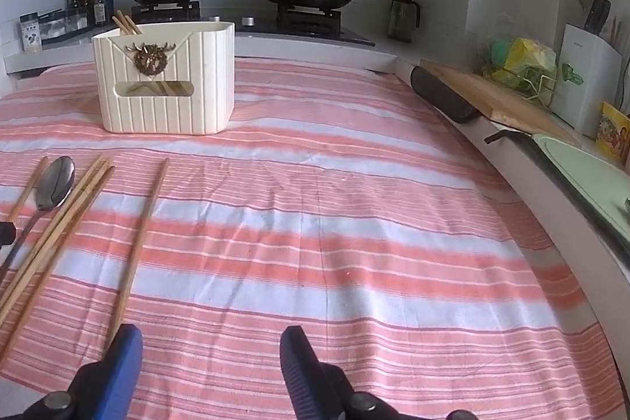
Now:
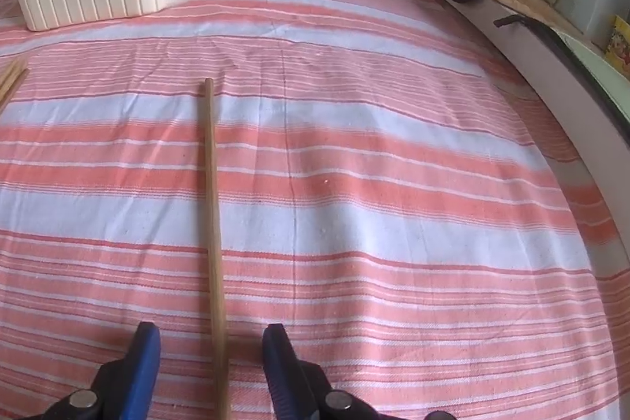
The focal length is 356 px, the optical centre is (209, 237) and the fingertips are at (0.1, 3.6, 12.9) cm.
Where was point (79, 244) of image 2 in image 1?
[175, 304]
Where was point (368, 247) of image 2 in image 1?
[377, 315]
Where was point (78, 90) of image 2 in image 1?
[161, 193]
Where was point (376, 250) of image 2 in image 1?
[382, 317]
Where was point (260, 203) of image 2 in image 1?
[303, 286]
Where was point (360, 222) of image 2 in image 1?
[371, 299]
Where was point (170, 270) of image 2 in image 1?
[242, 326]
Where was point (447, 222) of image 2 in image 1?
[434, 300]
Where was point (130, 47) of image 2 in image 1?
[199, 163]
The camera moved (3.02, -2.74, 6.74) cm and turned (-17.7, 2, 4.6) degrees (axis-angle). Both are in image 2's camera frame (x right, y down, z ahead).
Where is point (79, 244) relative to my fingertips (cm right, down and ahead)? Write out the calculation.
Match in image 1: (175, 304)
Lens distortion: small
Corrected for the turn = (175, 304) rotated by (17.7, -2, -4.6) degrees = (164, 196)
Parallax in x = 164 - 79 = 85 px
Pixels from centre = 164 - 209 = -45 px
Depth = (focal length * move right - pixels from centre * move ahead) / parallax = (356 * 3.02 - (-45) * 6.74) / 85 = (1075.12 - (-303.3)) / 85 = 1378.42 / 85 = 16.2 cm
Right of the camera ~ -6.2 cm
Down from the camera ~ 0.3 cm
From the fingertips = (right, down, depth) - fingertips = (-6.2, 0.3, 16.2) - (0.1, 3.6, 12.9) = (-6.3, -3.3, 3.3) cm
Is that point where the fingertips would close? no
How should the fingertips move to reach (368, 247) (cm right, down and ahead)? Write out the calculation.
Match in image 1: (377, 315)
Lens distortion: too large to triangulate
Estimated depth ~ 14.3 cm
Right of the camera ~ 6.9 cm
Down from the camera ~ 0.4 cm
From the fingertips = (right, down, depth) - fingertips = (6.9, 0.4, 14.3) - (0.1, 3.6, 12.9) = (6.8, -3.2, 1.4) cm
Is that point where the fingertips would close? no
